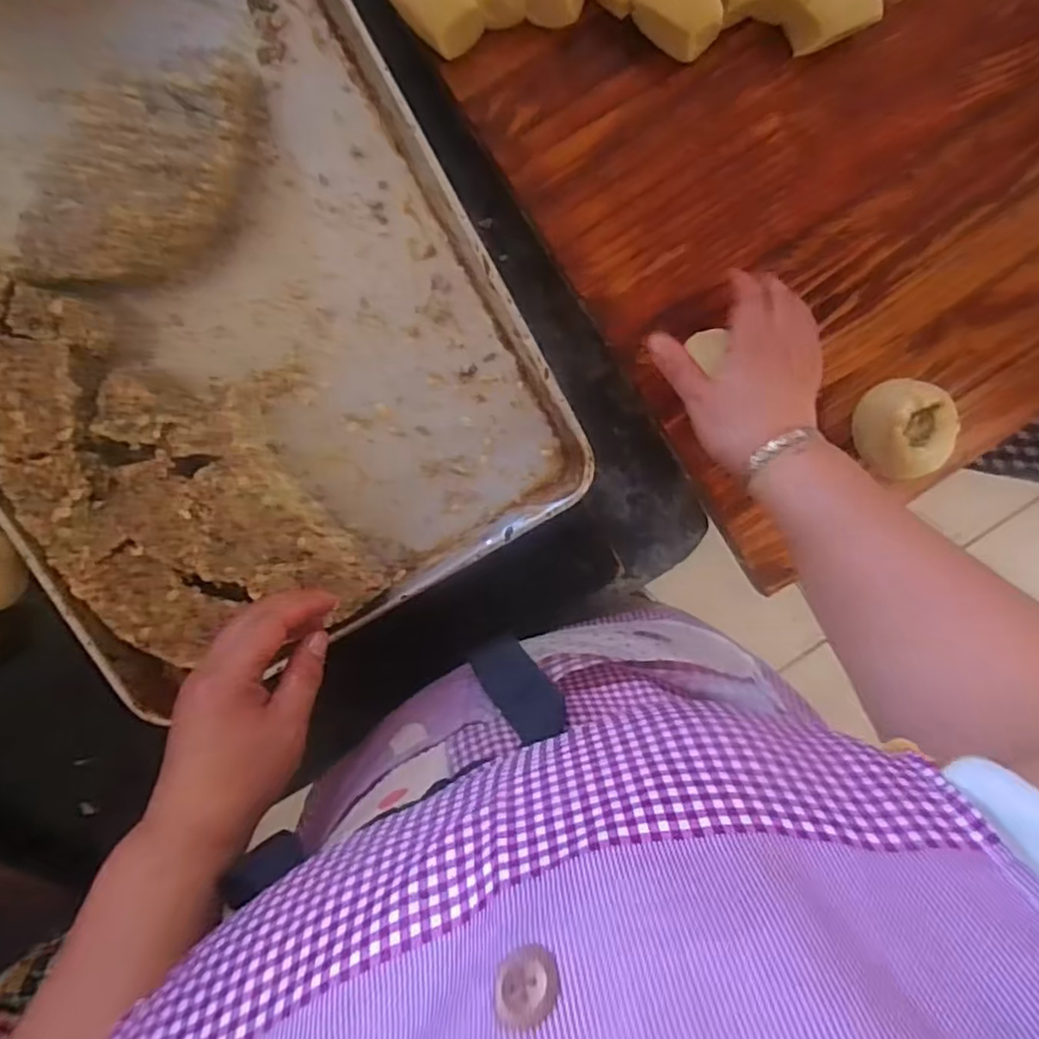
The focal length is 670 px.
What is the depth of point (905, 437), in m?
0.490
